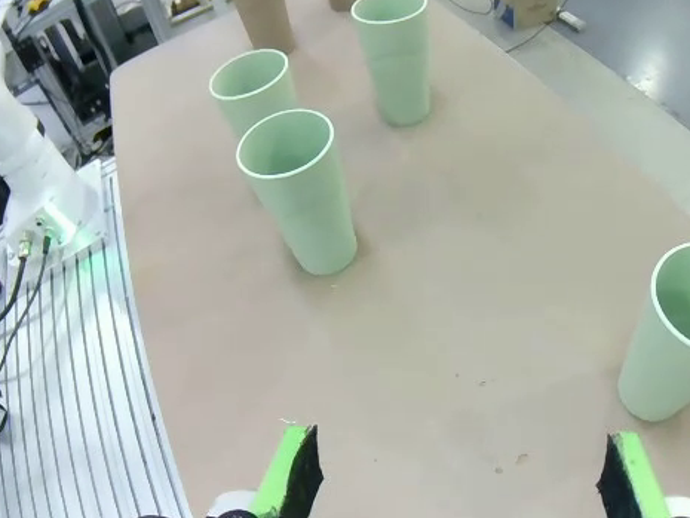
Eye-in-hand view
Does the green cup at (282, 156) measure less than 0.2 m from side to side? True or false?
True
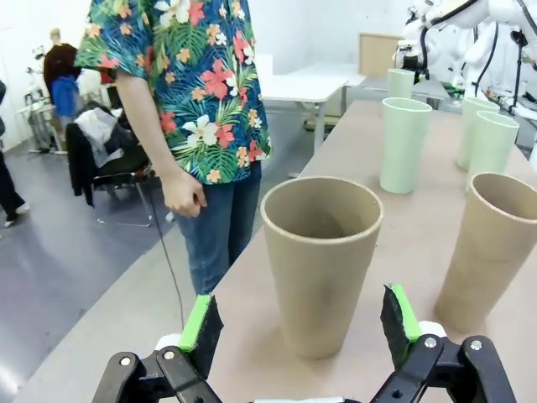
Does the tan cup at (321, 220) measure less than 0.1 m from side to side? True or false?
True
